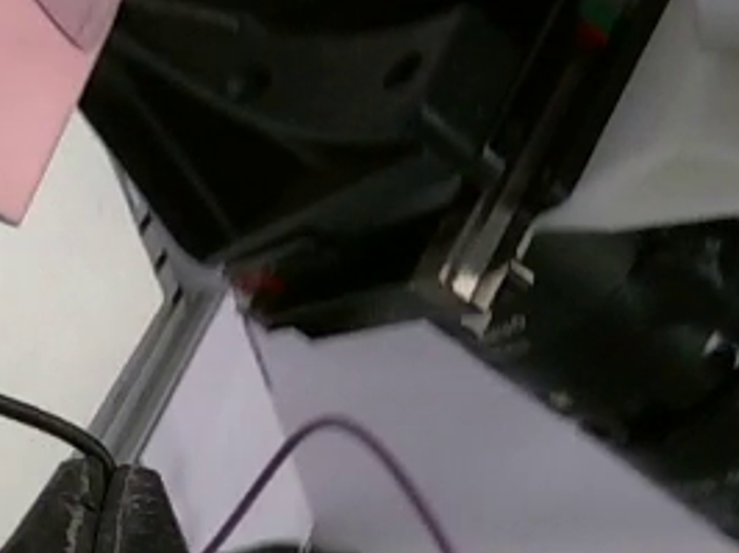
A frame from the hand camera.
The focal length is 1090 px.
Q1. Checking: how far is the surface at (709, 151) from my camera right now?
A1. ~15.7 cm

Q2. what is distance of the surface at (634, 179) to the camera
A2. ~16.6 cm

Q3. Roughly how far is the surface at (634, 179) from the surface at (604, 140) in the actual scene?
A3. ~1.1 cm

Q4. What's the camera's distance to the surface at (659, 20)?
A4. ~17.9 cm

